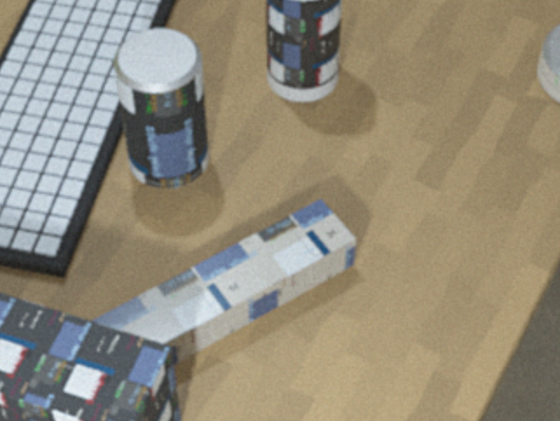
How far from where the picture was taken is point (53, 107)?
3.280 feet

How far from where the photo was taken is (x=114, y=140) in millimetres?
983

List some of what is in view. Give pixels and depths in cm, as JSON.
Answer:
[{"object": "keyboard", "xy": [47, 116], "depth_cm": 99.4}]

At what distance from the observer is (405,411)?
2.783ft

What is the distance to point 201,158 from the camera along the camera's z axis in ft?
3.14

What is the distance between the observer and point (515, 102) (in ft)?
3.36

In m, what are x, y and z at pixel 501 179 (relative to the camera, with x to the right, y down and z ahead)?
(0.177, -0.025, 0.973)

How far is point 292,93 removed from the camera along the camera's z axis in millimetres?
1019

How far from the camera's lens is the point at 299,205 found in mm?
958

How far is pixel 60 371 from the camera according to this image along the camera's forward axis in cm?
74.7
